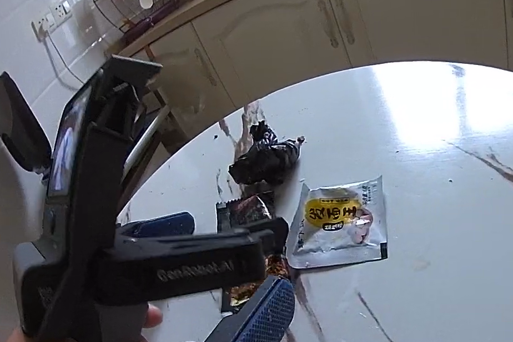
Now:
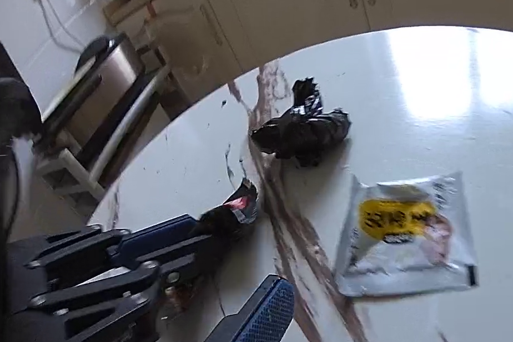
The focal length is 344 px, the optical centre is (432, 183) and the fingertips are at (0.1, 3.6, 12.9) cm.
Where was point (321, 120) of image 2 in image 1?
[280, 146]
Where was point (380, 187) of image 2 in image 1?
[321, 190]
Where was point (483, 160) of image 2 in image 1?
[403, 167]
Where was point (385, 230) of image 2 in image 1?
[324, 221]
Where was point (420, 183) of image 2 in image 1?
[351, 186]
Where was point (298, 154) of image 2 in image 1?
[267, 175]
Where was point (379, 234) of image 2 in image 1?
[319, 223]
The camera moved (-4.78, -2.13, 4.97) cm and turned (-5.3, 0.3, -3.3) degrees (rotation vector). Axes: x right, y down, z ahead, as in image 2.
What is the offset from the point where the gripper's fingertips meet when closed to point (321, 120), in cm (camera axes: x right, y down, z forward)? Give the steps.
Same point in image 1: (280, 146)
Lens distortion: too large to triangulate
Depth by eye ≈ 18.5 cm
Right of the camera ≈ -6.3 cm
Down from the camera ≈ -3.6 cm
Offset = (right, down, depth) - fingertips = (-6.3, -3.6, 18.5) - (0.1, 3.6, 12.9) = (-6.4, -7.2, 5.6) cm
Between the fingers? no
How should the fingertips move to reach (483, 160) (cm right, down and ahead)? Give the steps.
Same point in image 1: (403, 167)
Lens distortion: small
Without the rotation = (403, 167) rotated by (5.3, -0.3, 3.3) degrees = (403, 133)
Disparity in x = 403 - 483 = -80 px
Pixels from centre = 403 - 432 = -29 px
Depth = (focal length × move right - pixels from centre × move ahead) / disparity = (344 × (-4.78) - (-29) × 4.97) / (-80) = (-1644.32 - (-144.13)) / (-80) = -1500.19 / (-80) = 18.8 cm
Right of the camera = (x - centre x) × depth / focal length = (483 - 432) × 18.8 / 344 = 2.8 cm
Down from the camera = (y - centre y) × depth / focal length = (160 - 183) × 18.8 / 344 = -1.3 cm
Offset = (right, down, depth) - fingertips = (2.8, -1.3, 18.8) - (0.1, 3.6, 12.9) = (2.7, -4.9, 5.9) cm
Between the fingers? no
